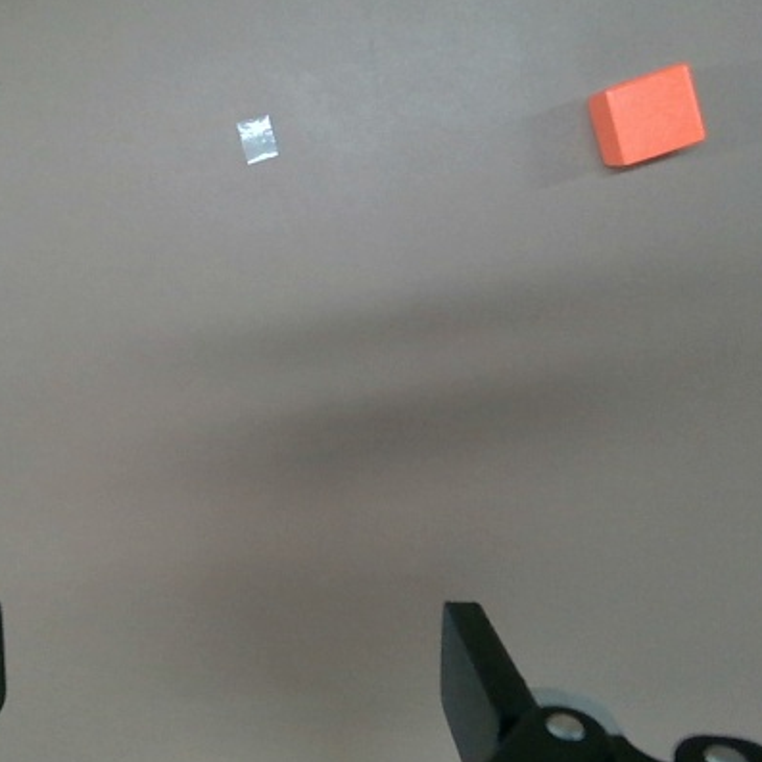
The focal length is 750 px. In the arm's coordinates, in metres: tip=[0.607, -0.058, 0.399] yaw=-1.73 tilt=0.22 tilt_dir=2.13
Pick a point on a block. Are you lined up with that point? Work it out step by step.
Block: at (647, 116)
Where the gripper would land: (348, 294)
Gap right in the image ≈ 0.186 m
Gap up in the image ≈ 0.119 m
Image right, in the arm's axes = (cos(yaw), sin(yaw)) = (cos(-1.73), sin(-1.73)) = (-0.159, -0.987)
Image up, in the arm's axes = (-sin(yaw), cos(yaw)) = (0.987, -0.159)
Move = gap right · image right + gap up · image up = 0.186 · (-0.159, -0.987) + 0.119 · (0.987, -0.159) = (0.088, -0.203) m
Goal = tip + move = (0.607, -0.058) + (0.088, -0.203) = (0.695, -0.261) m
Distance to move = √(0.088² + (-0.203)²) = 0.221 m
Lined up (within 0.02 m)? 0.221 ≥ 0.02, so no
